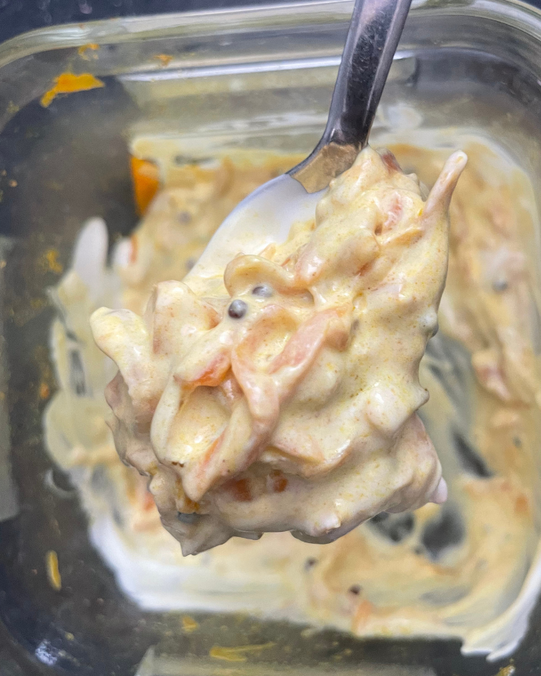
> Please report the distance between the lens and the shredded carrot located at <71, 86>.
About 16.2 cm
